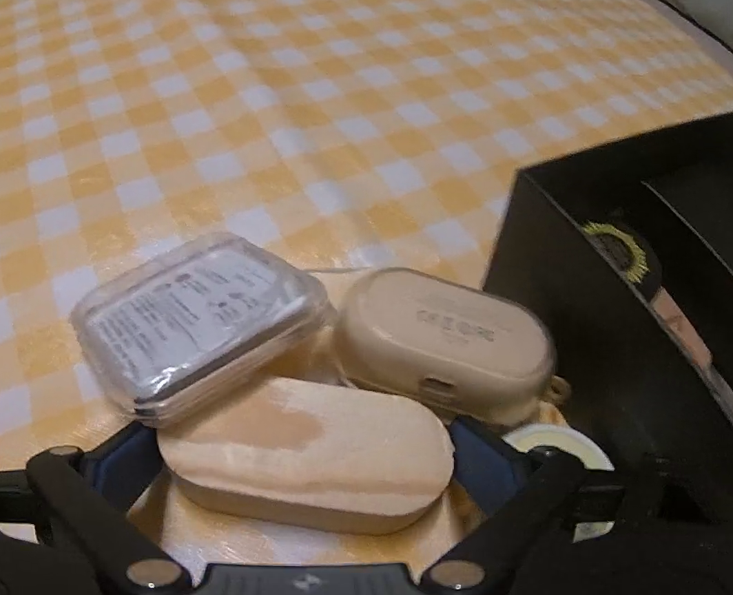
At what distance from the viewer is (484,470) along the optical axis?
125mm

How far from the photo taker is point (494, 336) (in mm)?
159

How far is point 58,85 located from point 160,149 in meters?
0.103

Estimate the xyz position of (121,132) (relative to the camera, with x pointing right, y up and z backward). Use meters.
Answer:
(-0.124, 0.086, -0.234)

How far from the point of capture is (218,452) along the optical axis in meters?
0.135

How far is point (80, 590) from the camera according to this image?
0.050 meters

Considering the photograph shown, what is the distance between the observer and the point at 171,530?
0.137 m

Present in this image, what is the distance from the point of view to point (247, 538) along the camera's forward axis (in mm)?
140

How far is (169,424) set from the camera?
135 mm

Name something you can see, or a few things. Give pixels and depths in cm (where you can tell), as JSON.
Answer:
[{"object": "beige rounded case", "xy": [438, 346], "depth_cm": 15.4}, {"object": "clear plastic box", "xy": [197, 319]}, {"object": "beige oval case", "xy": [293, 498], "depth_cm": 13.2}, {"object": "tape roll", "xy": [555, 443]}]

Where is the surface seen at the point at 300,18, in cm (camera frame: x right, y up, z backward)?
(-4.2, 19.7, -32.3)

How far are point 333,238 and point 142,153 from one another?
10.5 centimetres

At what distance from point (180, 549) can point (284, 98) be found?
8.99 inches

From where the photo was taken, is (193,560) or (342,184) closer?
(193,560)

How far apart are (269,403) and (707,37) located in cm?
66.8

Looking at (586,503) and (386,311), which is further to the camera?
(386,311)

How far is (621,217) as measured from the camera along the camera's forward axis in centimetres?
22.4

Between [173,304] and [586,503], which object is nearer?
[586,503]
